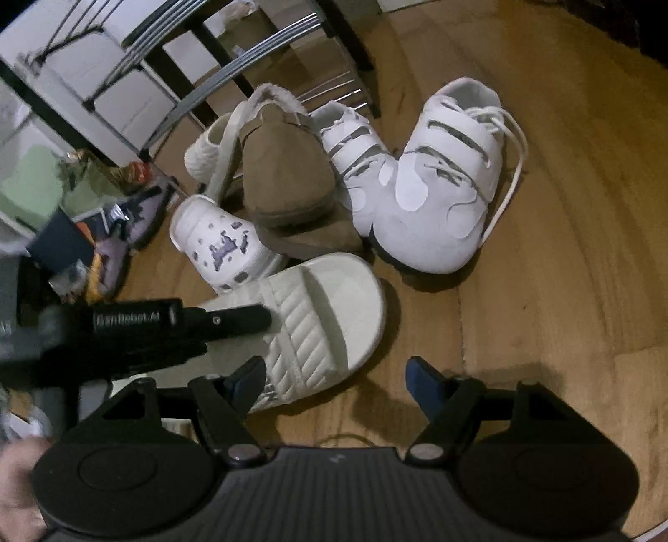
which is nearer, point 176,55 or point 258,22 Answer: point 258,22
how far apart point 184,231 and point 283,249
No need to be exact. Answer: 18 cm
Along the viewing direction, how far away is point 141,259? No need to be exact. Answer: 69 cm
Determine the distance from point 244,152 to point 258,22. No need to be exact. Answer: 124 cm
